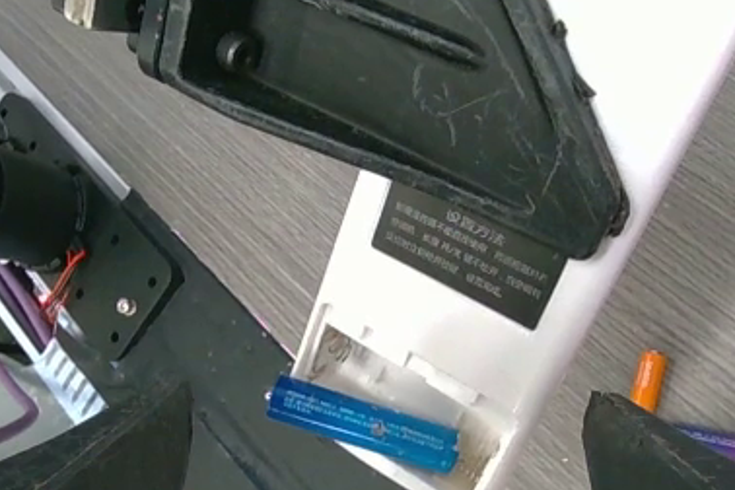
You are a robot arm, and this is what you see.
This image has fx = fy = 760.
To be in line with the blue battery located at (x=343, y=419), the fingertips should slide 0.009 meters to the left.
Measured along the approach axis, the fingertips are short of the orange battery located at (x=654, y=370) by 0.095 meters.
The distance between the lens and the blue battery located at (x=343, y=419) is 0.162 meters.
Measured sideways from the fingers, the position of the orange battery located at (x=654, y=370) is 0.103 meters to the right.
